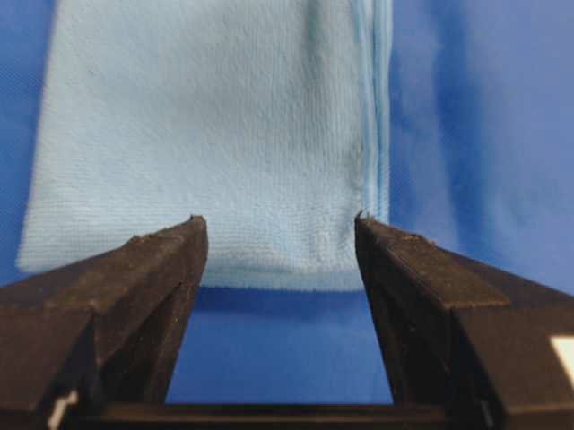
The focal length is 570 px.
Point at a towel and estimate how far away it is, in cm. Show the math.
Location: (205, 134)
Edges: (38, 139), (388, 146)
Span in pixels = √((388 − 38)² + (146 − 139)²) = 350 px
Physical span ≈ 13.9 cm
Distance = focal length × physical span / span in pixels = 570 × 13.9 / 350 = 22.6 cm
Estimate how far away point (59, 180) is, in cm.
21.8
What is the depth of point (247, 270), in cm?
20.4
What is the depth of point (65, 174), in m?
0.22
